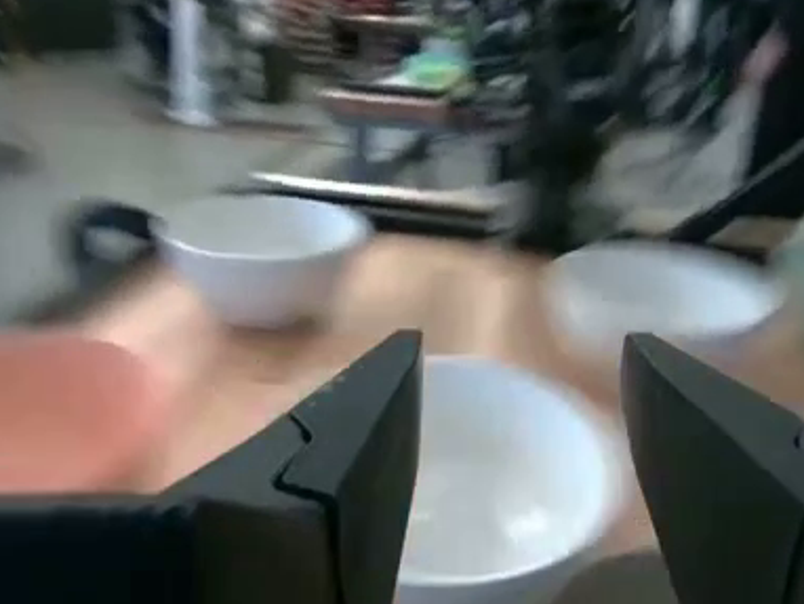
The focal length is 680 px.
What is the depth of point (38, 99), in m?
4.654
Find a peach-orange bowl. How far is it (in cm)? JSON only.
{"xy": [11, 413], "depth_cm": 34.1}
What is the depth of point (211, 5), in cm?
506.4
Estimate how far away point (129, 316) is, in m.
0.531
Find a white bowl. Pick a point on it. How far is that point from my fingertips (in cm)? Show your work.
Where the fingertips would meet: at (535, 367), depth ≈ 11.0 cm
White bowl: at (253, 274), depth ≈ 47.2 cm
Forward = object depth - fingertip depth = 47.2 - 11.0 = 36.2 cm
Right of the fingertips ≈ -16.1 cm
Down from the fingertips ≈ -0.1 cm
Total distance = √(forward² + right² + down²) = √(36.2² + (-16.1)² + (-0.1)²) = 39.6 cm
